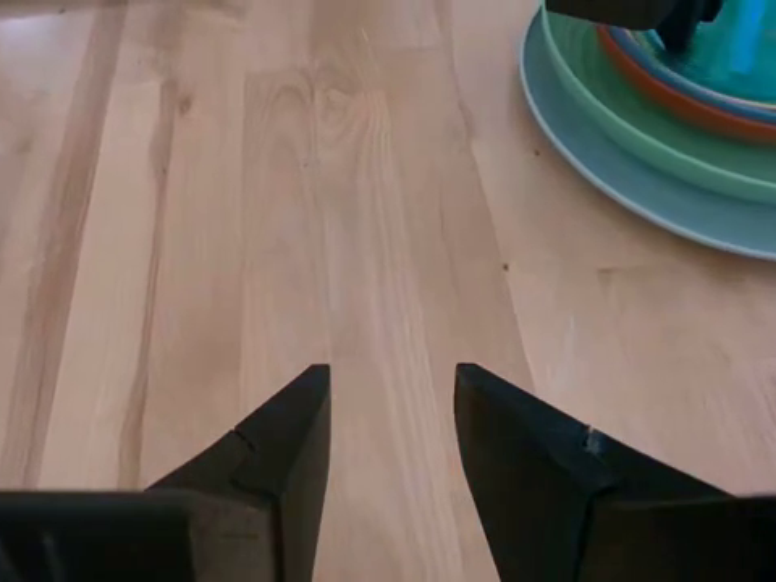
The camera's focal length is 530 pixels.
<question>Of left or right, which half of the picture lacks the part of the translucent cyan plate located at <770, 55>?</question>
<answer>Left.</answer>
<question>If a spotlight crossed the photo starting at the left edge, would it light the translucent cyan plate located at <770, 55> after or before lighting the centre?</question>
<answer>After.</answer>
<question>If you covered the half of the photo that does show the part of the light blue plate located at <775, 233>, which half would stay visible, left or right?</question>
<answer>Left.</answer>
